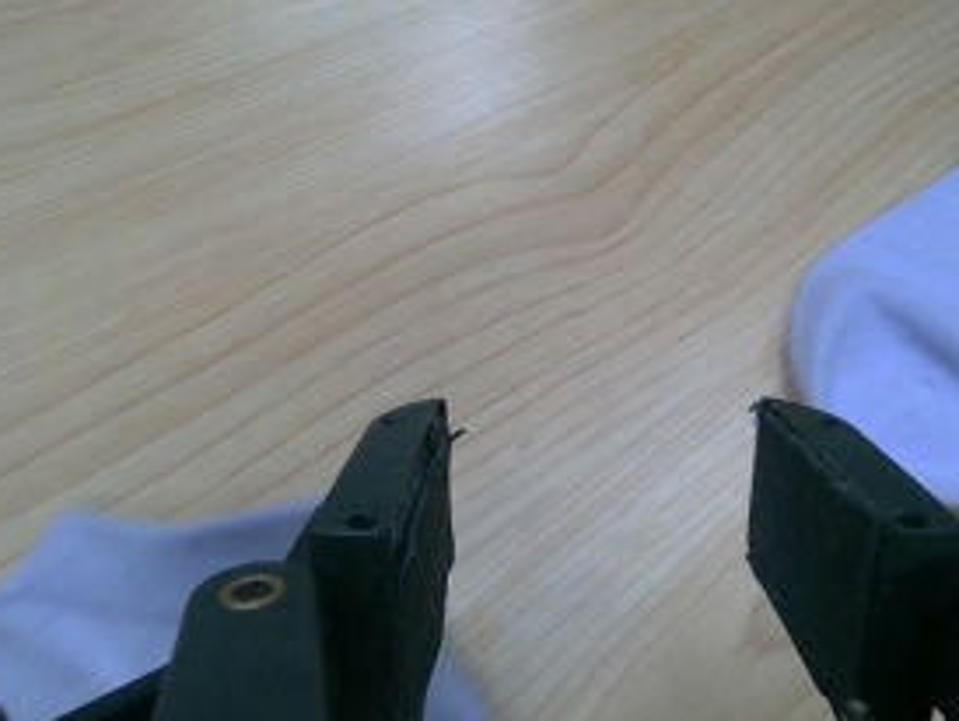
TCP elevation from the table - 4 cm
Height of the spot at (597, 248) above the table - 0 cm
